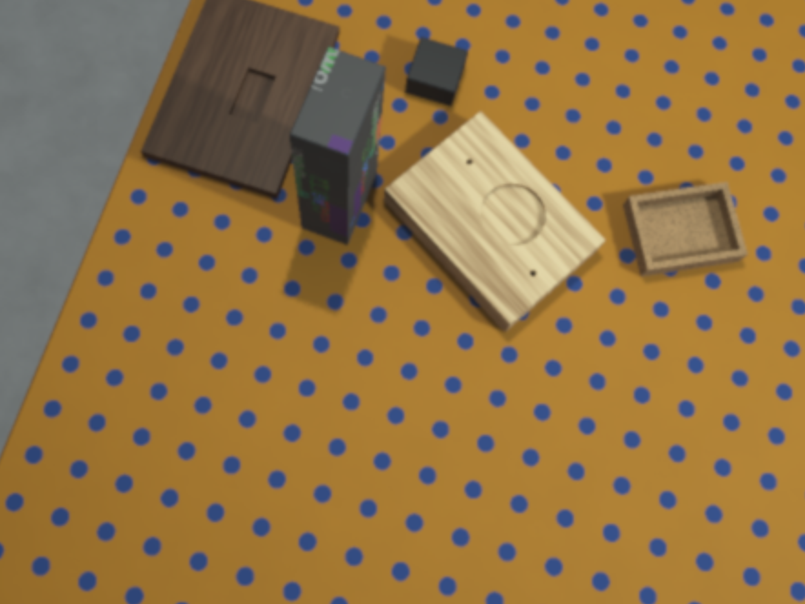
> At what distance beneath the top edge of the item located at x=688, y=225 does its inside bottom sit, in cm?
About 1.3 cm.
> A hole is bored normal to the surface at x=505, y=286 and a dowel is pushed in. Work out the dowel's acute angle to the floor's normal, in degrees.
About 0°.
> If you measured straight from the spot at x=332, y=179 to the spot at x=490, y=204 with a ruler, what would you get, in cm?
About 14.9 cm.
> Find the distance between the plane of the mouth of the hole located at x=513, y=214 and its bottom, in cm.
About 0.5 cm.
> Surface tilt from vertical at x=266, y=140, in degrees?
About 90°.
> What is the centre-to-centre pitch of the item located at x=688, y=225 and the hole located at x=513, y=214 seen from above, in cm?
About 12.1 cm.
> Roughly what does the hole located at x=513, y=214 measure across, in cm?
About 4.4 cm.
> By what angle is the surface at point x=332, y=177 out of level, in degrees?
About 90°.
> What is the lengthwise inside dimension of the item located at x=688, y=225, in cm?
About 6.2 cm.
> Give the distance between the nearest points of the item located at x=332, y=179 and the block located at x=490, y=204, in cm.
About 1.1 cm.
